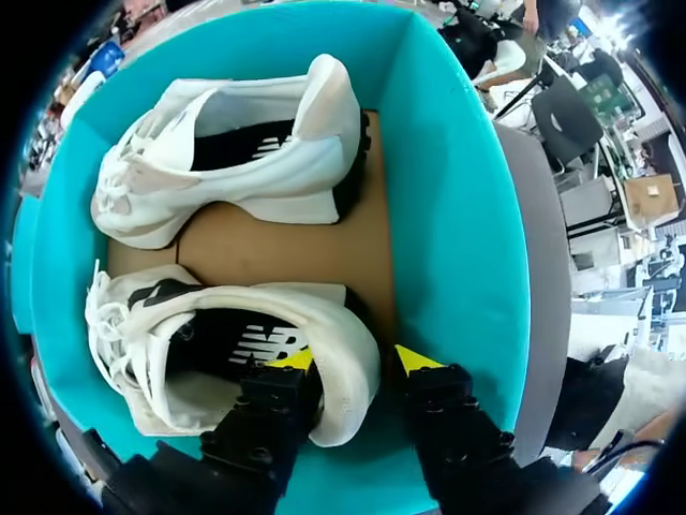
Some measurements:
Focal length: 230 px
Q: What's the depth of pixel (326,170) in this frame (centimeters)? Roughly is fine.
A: That's 12 centimeters.
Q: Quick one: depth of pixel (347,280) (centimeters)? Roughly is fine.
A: It's about 19 centimeters away.
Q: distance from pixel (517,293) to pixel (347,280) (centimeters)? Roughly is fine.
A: About 14 centimeters, straight-line.
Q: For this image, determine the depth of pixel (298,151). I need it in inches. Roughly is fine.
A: 4 inches or so.
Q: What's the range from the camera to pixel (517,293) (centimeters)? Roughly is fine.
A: Depth: 6 centimeters.
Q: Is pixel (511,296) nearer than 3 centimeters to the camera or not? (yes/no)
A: No.
